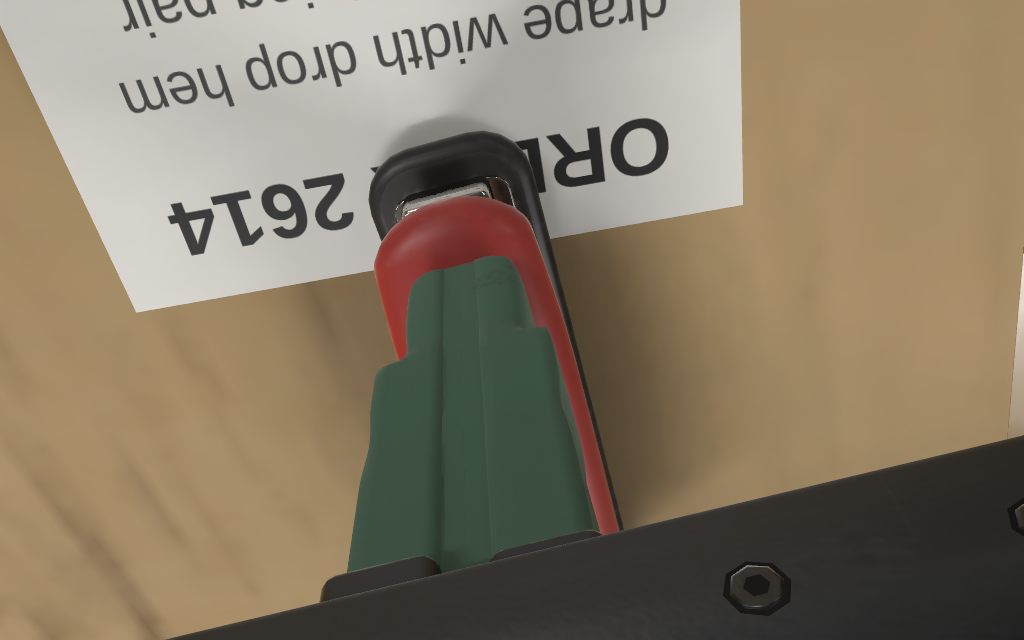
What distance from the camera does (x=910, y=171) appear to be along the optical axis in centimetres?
19.0

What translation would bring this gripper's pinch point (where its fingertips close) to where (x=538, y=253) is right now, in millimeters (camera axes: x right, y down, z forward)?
(12, -11, 3)

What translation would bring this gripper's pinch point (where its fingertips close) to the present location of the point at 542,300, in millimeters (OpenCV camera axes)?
(13, -2, 4)

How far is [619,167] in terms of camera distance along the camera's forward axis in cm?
18.5

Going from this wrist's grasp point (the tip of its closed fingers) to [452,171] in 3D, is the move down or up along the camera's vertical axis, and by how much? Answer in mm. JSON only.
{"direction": "up", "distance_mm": 30}

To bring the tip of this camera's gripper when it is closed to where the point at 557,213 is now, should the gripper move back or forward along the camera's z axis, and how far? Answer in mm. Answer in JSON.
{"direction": "forward", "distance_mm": 37}

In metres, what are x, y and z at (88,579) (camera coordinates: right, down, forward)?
(-0.128, 0.078, 0.241)

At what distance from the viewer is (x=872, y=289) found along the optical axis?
0.678ft

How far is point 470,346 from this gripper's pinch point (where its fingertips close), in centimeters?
3.2

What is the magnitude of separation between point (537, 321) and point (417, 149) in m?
0.049

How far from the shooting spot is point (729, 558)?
60 millimetres

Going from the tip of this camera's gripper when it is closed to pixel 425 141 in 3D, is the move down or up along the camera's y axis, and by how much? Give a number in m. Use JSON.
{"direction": "up", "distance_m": 0.038}

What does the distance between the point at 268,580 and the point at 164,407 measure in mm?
69

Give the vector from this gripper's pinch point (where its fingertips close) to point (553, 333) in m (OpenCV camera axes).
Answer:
(0.015, 0.005, 0.006)

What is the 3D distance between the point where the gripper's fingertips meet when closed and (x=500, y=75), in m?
0.055

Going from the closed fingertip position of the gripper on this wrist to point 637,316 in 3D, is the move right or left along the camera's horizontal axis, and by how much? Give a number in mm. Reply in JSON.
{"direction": "right", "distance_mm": 40}

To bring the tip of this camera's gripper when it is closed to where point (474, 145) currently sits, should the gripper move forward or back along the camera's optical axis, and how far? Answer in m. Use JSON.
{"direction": "forward", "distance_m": 0.020}

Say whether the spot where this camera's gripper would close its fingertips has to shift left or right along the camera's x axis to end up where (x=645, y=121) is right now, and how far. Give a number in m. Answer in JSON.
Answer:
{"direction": "right", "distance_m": 0.037}

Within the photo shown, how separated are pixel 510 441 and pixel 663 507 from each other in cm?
15.6

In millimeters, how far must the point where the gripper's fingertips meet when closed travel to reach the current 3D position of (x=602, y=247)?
54
